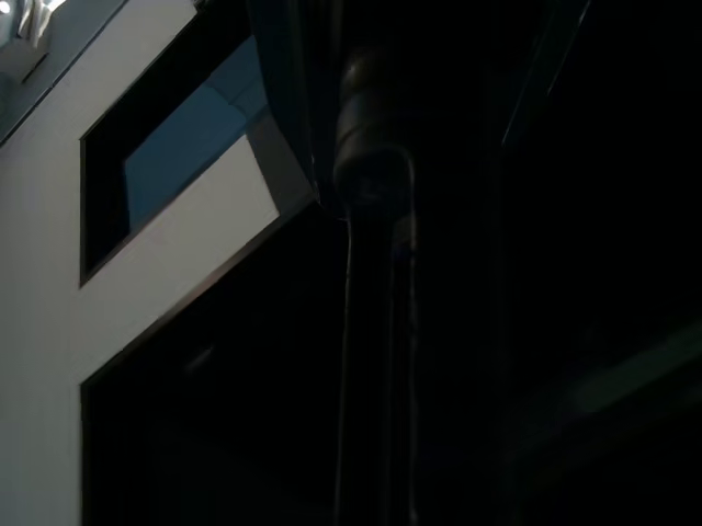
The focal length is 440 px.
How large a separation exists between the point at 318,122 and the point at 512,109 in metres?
0.03

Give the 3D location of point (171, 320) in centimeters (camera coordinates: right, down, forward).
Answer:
(-39.6, 11.2, 94.5)

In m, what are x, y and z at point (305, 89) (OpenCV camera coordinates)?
(-0.007, -0.026, 0.063)

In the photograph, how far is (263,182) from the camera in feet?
3.04

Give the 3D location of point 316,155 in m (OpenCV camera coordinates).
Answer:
(-0.006, -0.018, 0.069)

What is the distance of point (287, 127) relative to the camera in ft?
0.22

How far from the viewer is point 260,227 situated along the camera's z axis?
0.89 metres

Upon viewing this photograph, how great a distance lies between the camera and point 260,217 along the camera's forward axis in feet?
2.94

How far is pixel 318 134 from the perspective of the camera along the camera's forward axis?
6.6 centimetres

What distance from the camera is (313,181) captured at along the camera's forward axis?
0.238ft

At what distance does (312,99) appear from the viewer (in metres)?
0.06

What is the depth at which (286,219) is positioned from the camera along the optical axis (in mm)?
856

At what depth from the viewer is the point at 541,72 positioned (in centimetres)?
6.3
